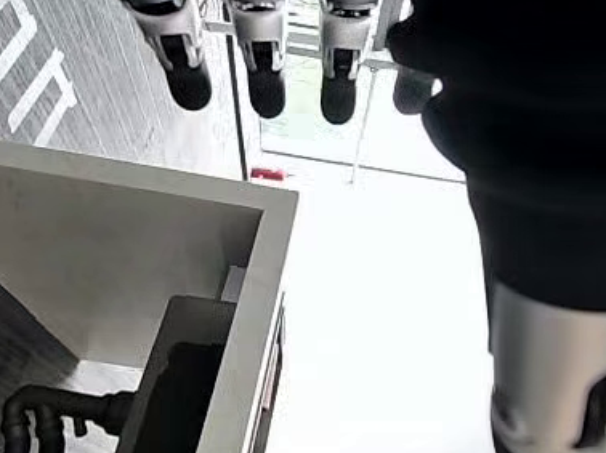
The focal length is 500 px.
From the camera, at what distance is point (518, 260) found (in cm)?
6.0

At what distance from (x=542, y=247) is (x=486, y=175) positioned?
1.1cm

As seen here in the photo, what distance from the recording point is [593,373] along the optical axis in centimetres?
6.3

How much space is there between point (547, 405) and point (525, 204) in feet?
0.110

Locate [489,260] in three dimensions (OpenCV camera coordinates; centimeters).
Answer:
(2.5, 0.5, 6.5)

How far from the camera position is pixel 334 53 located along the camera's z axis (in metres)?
0.166

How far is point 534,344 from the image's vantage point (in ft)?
0.215

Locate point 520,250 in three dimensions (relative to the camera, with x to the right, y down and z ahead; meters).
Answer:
(0.026, 0.003, 0.059)

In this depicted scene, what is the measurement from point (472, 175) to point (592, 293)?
20mm

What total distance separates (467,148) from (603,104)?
0.60 inches

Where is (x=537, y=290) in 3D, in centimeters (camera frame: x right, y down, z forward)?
(2.9, 0.8, 6.0)

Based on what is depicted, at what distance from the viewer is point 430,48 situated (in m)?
0.054

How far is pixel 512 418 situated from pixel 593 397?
13 mm

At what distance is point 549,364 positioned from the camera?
0.214 feet

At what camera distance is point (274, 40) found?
0.168 metres

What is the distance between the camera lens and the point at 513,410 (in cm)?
7.4

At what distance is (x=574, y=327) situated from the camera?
0.060 m
